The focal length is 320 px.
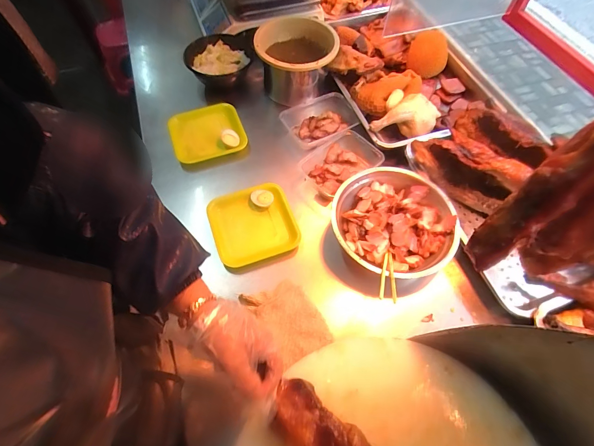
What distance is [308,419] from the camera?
38.2cm

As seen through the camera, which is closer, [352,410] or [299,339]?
[352,410]

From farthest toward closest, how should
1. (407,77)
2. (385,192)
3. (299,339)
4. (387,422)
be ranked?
(407,77), (385,192), (299,339), (387,422)

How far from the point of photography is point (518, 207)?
20.3 centimetres

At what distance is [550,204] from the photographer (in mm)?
188

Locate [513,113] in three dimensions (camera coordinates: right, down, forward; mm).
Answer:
(480, -243, 714)

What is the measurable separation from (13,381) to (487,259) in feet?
0.92

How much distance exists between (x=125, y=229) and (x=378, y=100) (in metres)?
0.64

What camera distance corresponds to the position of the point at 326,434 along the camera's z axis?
0.39 m

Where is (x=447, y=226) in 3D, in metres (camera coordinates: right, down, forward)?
(0.278, 0.006, 0.596)

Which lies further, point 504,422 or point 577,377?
point 504,422

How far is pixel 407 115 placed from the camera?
0.71 meters

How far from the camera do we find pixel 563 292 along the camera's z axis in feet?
1.75

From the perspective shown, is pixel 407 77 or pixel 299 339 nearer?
pixel 299 339

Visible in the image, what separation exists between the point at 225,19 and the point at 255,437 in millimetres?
985

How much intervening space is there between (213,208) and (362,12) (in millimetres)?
780

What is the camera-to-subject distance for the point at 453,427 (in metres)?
0.43

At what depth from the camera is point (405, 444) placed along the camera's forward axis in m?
0.42

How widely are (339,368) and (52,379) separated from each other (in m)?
0.37

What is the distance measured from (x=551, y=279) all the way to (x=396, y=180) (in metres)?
0.31

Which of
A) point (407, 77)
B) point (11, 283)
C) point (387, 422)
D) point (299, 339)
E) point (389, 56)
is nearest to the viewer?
point (11, 283)

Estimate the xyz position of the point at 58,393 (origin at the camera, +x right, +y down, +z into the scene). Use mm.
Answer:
(-131, 94, 177)

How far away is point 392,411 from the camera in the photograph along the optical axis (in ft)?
1.45
